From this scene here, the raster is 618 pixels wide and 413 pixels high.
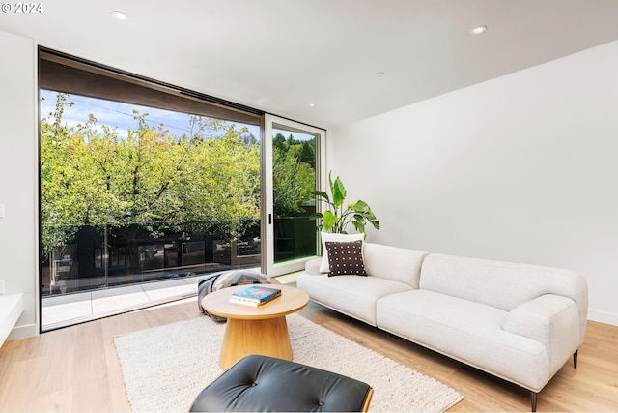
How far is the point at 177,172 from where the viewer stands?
547cm

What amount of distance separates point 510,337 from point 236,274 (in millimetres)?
2368

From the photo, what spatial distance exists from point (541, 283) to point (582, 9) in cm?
208

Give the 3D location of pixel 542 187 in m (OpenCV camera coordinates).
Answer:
(2.51, -0.21, 3.18)

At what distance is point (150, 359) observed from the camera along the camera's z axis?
86.1 inches

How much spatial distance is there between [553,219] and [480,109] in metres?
1.50

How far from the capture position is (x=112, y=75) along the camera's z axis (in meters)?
3.16

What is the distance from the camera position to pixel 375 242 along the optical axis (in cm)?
500

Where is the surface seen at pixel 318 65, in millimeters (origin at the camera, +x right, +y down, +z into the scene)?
(97, -1483, 3107)

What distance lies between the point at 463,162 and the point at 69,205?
5.56 m

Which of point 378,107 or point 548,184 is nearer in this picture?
point 548,184

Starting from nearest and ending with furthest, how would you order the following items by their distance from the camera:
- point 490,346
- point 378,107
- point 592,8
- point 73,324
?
point 490,346 → point 592,8 → point 73,324 → point 378,107

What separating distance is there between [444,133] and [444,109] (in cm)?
32

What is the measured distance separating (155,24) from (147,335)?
102 inches

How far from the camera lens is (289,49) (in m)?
2.79

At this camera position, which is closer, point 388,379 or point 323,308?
point 388,379

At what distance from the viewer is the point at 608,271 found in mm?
2805

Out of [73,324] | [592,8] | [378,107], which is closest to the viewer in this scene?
[592,8]

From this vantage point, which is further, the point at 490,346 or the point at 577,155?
the point at 577,155

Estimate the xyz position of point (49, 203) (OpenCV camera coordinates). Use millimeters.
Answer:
(-3597, -40, 4098)

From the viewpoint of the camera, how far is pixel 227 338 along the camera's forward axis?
2.09 meters

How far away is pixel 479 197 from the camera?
3.68m

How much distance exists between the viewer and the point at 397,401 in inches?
66.8
